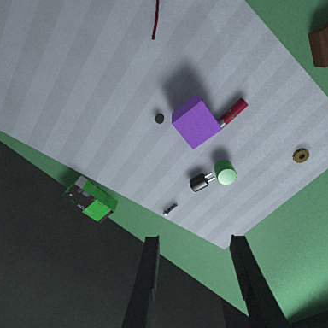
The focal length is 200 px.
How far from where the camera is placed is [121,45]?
0.312m

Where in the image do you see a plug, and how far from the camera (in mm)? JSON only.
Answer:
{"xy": [200, 182], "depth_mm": 397}

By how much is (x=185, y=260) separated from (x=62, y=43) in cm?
55.9

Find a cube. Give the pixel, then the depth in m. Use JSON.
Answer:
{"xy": [194, 121], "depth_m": 0.305}

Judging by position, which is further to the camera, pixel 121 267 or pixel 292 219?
pixel 121 267

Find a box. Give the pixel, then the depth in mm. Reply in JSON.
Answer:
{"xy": [89, 199], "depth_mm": 420}

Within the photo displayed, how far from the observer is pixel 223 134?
37.2 cm

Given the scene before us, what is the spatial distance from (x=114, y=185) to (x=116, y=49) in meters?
0.258

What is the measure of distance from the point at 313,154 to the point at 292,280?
0.459 metres

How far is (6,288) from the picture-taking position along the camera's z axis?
448mm

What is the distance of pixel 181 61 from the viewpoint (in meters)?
0.317

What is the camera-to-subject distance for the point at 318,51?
0.919 feet

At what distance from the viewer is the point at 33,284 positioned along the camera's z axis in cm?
48.5

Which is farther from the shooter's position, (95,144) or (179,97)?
(95,144)

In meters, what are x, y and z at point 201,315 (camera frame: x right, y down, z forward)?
(0.165, 0.651, 0.843)

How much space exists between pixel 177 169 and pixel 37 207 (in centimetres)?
44.0

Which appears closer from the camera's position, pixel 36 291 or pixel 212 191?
pixel 212 191

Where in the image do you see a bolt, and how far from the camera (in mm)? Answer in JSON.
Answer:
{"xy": [169, 209], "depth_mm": 458}

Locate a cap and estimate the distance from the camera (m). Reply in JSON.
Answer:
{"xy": [159, 118], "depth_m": 0.352}

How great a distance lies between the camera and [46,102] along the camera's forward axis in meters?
0.361

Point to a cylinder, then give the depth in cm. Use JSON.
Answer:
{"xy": [225, 172], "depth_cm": 37.2}

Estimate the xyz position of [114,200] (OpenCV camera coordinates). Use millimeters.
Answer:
(-108, 82, 453)

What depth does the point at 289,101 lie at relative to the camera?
336mm
